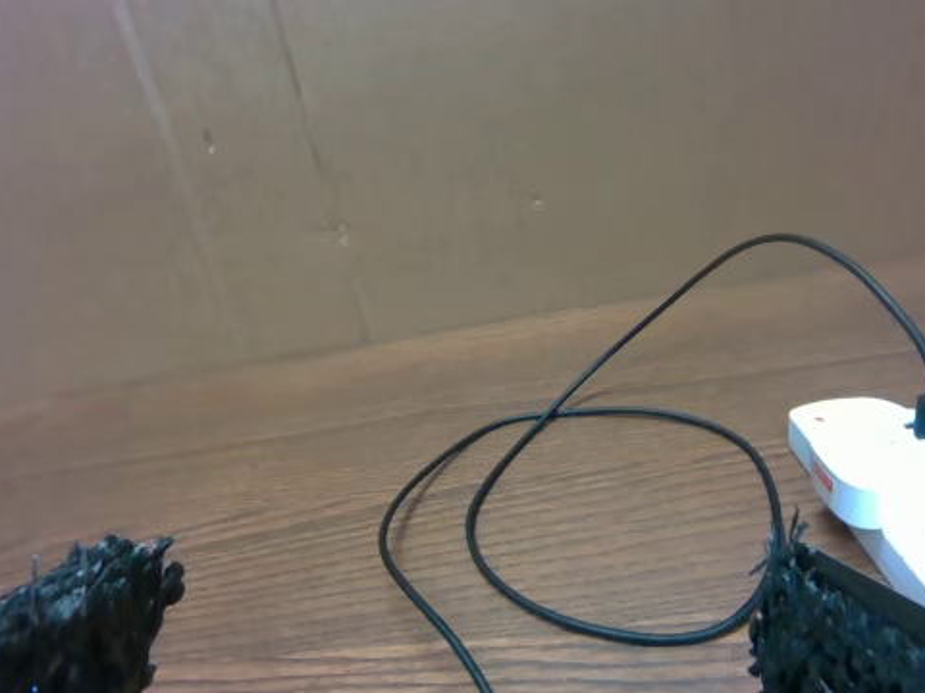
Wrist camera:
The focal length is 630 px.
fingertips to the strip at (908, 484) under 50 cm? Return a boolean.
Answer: true
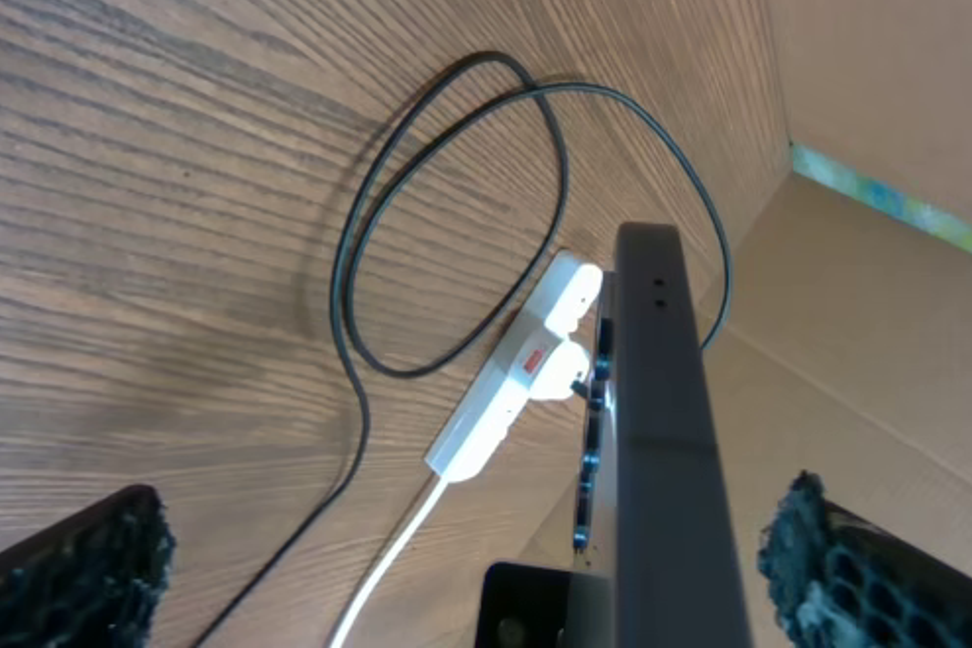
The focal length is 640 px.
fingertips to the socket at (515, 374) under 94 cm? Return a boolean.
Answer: true
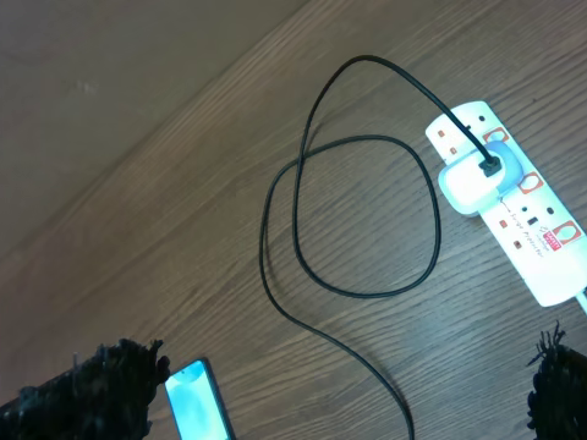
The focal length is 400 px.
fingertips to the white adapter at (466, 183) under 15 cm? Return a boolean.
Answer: false
